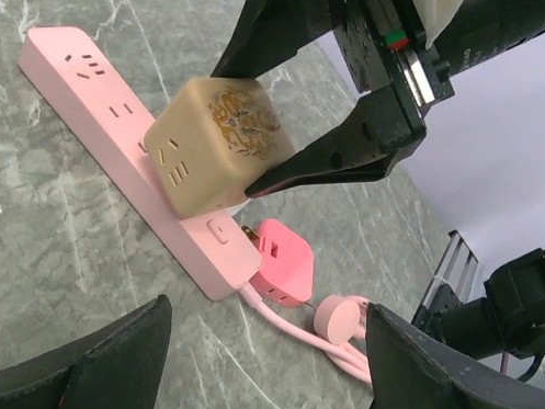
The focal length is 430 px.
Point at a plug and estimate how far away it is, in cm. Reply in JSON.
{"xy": [217, 136], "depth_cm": 20.8}
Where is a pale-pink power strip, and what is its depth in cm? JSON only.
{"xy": [61, 61], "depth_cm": 25.7}
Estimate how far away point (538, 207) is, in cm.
65.9
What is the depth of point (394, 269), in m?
0.51
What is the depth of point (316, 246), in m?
0.41
